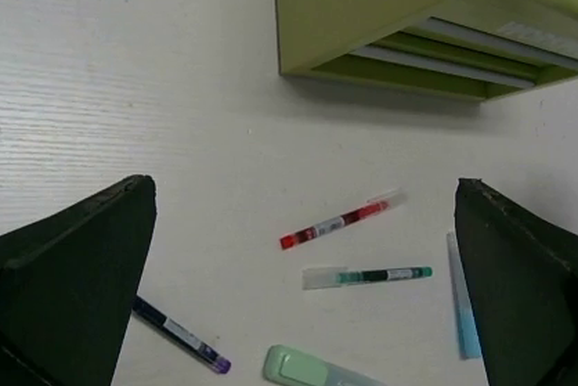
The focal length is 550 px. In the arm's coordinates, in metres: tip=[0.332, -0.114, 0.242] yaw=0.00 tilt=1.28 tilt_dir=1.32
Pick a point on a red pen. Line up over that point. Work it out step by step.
Red pen: pixel (379, 205)
Where the gripper would land: (63, 244)
Error right in the picture: about 0.253 m
Error up in the picture: about 0.049 m
Picture right, in the arm's axes = (cos(yaw), sin(yaw)) = (cos(0.00), sin(0.00)) = (1.000, 0.000)
Picture up, in the arm's axes = (-sin(yaw), cos(yaw)) = (0.000, 1.000)
Move = error right * picture right + error up * picture up = 0.253 * (1.000, 0.000) + 0.049 * (0.000, 1.000) = (0.253, 0.049) m
Target = tip + move = (0.332, -0.114) + (0.253, 0.049) = (0.585, -0.065) m
Distance to move = sqrt(0.253^2 + 0.049^2) = 0.258 m
Already lined up (within 0.02 m)? 0.258 >= 0.02, so no
